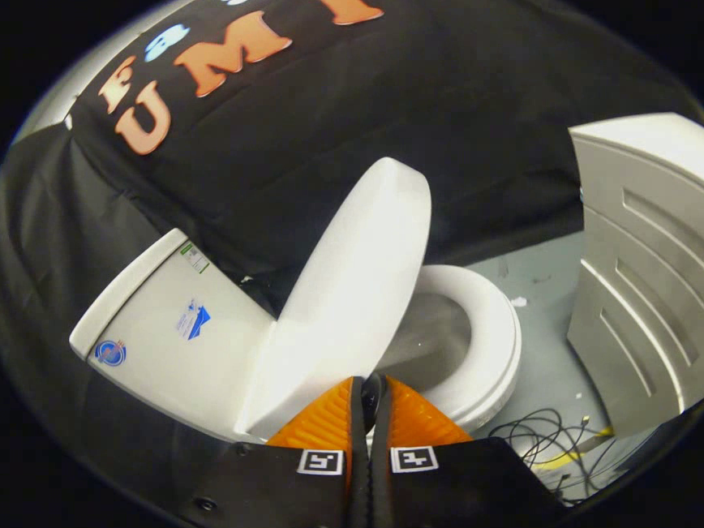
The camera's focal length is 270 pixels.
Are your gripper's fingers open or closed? closed
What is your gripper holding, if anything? nothing
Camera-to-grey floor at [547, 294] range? 22 in.
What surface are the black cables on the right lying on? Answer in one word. floor
